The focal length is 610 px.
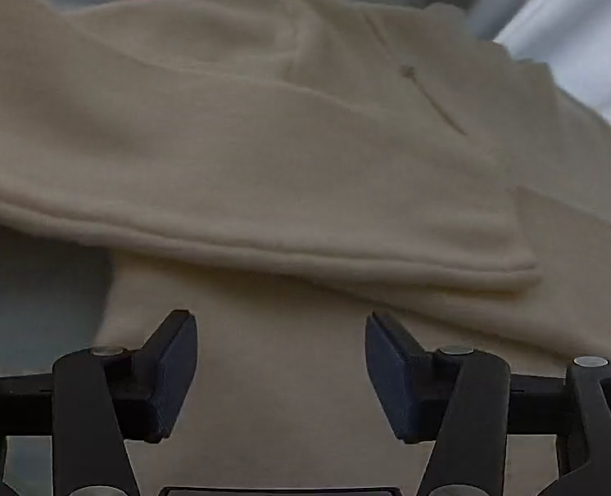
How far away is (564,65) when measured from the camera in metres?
0.463

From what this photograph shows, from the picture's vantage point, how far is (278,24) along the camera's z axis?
30.0 centimetres

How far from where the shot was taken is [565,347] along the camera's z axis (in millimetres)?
248

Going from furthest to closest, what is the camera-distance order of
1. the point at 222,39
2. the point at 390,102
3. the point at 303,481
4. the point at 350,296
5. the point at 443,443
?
1. the point at 390,102
2. the point at 222,39
3. the point at 350,296
4. the point at 303,481
5. the point at 443,443

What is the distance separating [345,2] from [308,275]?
0.647 ft

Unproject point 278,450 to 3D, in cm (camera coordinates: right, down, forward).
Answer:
(-0.7, 6.0, 17.2)

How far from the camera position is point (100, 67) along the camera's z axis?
21.5 cm

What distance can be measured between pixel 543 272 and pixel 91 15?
0.800 ft

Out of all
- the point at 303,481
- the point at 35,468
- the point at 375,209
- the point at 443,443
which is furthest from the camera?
the point at 375,209

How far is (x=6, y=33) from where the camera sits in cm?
18.8

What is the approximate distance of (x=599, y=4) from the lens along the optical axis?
0.411 meters

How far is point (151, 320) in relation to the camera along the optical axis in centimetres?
17.6

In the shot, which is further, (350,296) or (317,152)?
(317,152)

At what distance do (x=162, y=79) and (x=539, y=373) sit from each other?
19.5 centimetres

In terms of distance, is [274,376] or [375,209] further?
[375,209]

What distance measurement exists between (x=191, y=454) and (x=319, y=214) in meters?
0.103

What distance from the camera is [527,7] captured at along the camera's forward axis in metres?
0.423

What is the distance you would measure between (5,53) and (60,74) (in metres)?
0.022

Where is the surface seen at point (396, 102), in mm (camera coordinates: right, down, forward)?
(48, -75, 310)

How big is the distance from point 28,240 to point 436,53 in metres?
0.265

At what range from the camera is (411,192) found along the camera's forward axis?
0.258 m

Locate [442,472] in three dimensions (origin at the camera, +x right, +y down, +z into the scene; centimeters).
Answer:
(1.7, 2.8, 7.0)
